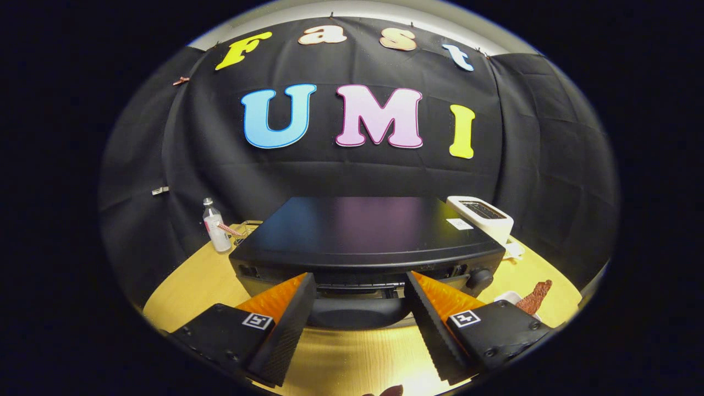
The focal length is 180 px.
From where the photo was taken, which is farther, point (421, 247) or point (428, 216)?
point (428, 216)

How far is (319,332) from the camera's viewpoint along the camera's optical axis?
0.754ft

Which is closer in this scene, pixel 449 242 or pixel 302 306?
pixel 302 306

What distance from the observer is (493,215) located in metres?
0.34

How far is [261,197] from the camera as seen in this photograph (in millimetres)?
691

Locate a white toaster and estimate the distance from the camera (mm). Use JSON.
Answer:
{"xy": [484, 214], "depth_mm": 353}

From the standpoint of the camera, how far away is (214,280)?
309 millimetres

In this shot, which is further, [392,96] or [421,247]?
[392,96]

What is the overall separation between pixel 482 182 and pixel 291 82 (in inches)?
42.82

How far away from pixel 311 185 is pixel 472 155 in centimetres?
78.9

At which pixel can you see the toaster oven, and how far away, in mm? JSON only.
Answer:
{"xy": [366, 234], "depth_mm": 219}

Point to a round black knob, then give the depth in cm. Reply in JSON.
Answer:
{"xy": [479, 278], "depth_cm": 16.0}

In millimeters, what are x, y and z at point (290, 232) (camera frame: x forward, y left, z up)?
(219, 87, -40)

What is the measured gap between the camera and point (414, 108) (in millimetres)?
644

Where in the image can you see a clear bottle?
[212,228]

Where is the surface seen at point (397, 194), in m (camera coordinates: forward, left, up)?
(0.761, -0.173, 0.051)

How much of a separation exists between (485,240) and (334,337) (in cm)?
28.9

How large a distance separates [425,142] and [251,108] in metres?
0.78

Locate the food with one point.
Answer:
[536, 297]

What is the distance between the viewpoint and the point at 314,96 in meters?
0.59

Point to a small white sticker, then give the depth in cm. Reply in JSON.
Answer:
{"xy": [459, 224], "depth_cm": 24.2}

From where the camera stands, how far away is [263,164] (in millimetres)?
652

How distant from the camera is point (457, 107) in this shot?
656mm
